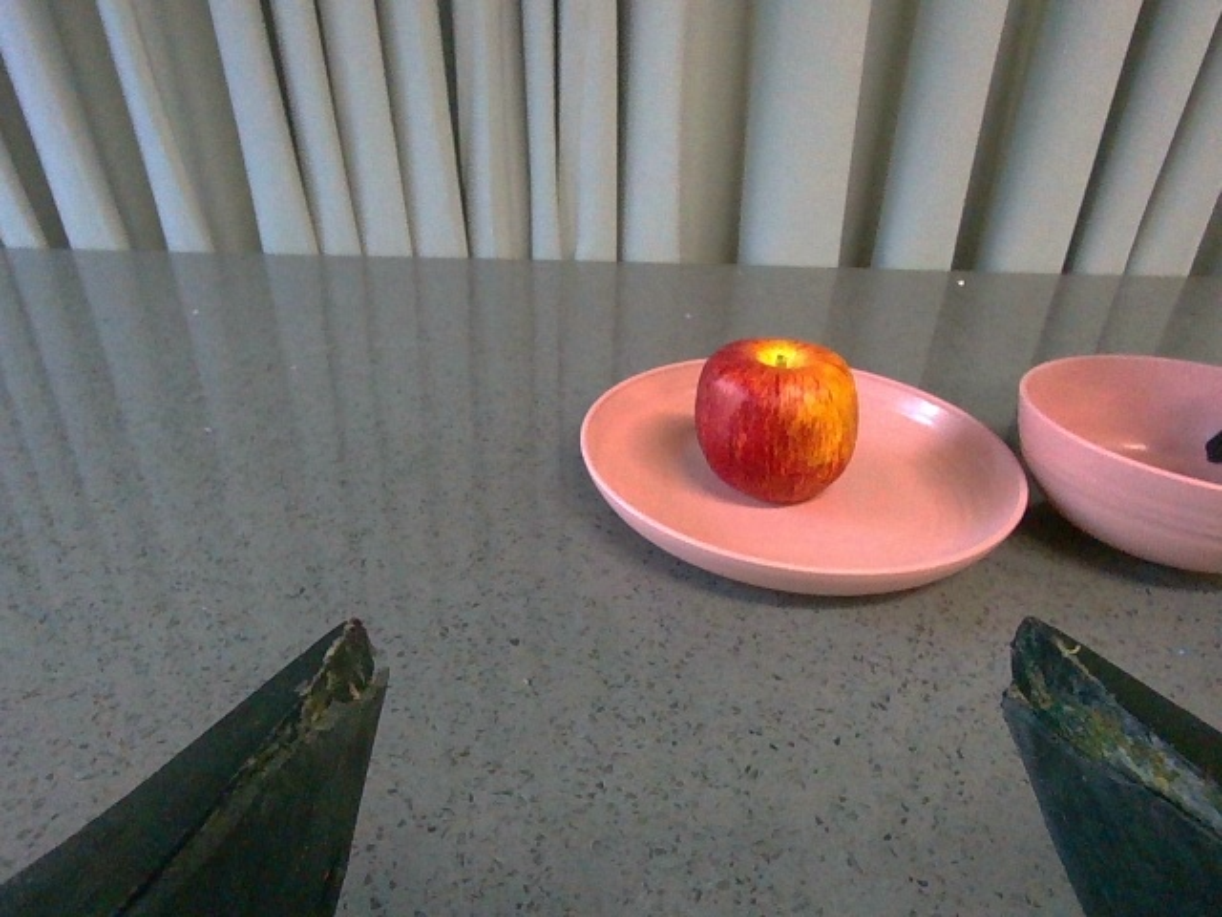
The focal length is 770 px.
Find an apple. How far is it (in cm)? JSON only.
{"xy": [774, 396], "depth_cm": 31.0}
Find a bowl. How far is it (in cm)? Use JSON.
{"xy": [1117, 428], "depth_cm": 38.1}
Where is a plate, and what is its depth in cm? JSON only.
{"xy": [930, 491], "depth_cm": 34.6}
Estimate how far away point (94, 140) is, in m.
0.687
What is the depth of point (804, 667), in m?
0.259
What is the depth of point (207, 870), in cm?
6.5
